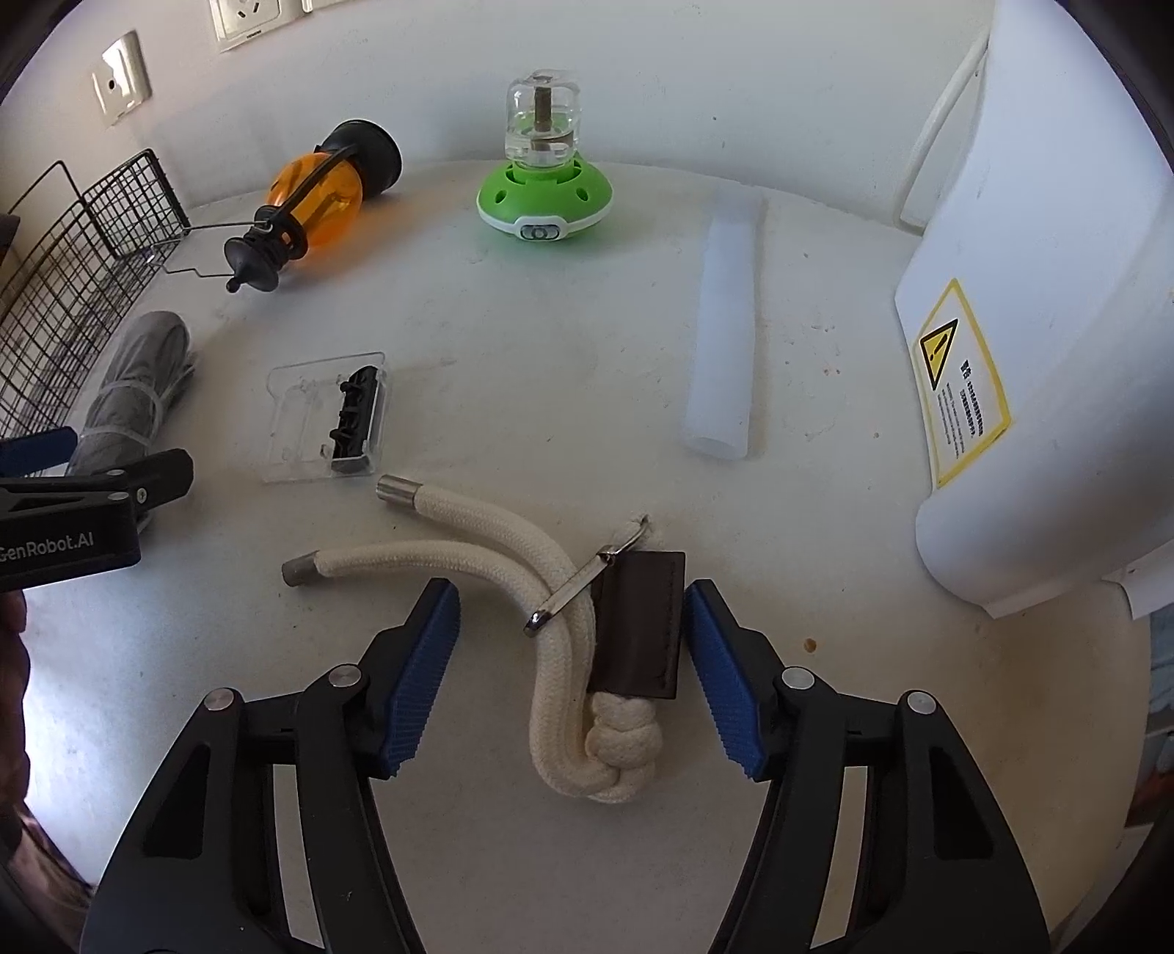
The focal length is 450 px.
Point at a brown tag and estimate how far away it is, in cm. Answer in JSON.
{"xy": [637, 594], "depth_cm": 11.0}
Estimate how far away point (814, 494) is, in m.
0.14
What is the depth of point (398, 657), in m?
0.08
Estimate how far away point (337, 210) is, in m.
0.18
